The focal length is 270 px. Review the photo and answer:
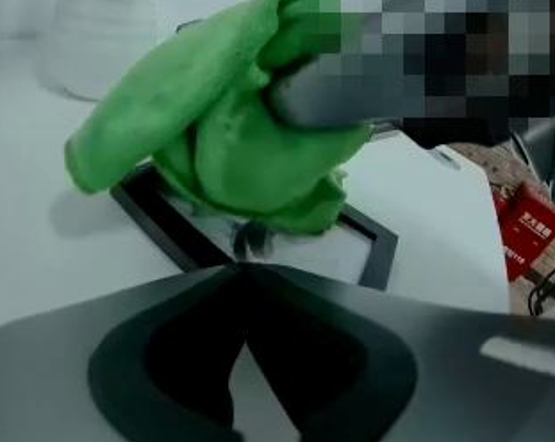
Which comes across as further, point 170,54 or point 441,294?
point 441,294

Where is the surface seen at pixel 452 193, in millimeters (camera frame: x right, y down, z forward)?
(217, -24, 314)

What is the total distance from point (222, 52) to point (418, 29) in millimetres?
60

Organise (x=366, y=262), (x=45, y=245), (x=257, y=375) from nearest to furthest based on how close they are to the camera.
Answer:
(x=45, y=245), (x=257, y=375), (x=366, y=262)

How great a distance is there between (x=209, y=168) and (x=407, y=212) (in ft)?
0.68

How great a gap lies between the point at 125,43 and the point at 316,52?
0.17 m

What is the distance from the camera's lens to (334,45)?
0.253 feet

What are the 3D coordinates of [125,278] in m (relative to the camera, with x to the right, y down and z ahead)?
(-0.067, 0.030, 0.114)

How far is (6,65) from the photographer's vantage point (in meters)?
0.17

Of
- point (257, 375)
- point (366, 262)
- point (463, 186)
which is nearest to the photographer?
point (257, 375)

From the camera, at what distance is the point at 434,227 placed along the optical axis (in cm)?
24.5

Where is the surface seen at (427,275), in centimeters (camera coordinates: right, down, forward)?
(10.8, 4.3, 19.5)

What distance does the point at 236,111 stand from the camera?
92 mm

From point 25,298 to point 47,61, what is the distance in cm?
28.2

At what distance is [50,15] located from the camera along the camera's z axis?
0.719 ft

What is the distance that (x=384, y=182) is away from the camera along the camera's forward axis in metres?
0.27

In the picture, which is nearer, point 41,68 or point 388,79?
point 388,79

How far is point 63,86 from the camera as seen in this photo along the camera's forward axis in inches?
7.12

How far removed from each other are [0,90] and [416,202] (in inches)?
16.23

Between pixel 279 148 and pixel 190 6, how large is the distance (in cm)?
49.1

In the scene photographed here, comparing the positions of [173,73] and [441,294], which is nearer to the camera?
[173,73]

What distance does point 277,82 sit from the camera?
0.09m

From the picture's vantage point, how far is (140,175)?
141 mm
